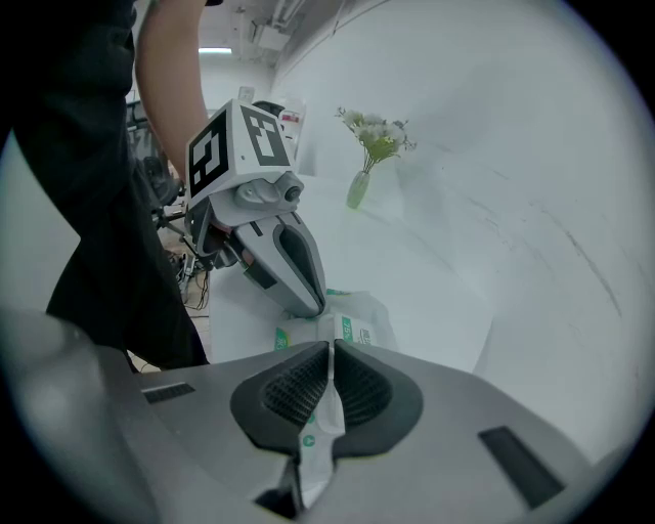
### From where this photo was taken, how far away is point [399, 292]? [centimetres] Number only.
30.5

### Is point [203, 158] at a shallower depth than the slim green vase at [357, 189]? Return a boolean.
true

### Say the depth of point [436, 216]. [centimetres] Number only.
49.3

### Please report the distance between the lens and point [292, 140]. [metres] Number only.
1.521

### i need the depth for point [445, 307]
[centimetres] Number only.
30.7

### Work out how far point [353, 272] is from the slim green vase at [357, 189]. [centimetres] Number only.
38.8

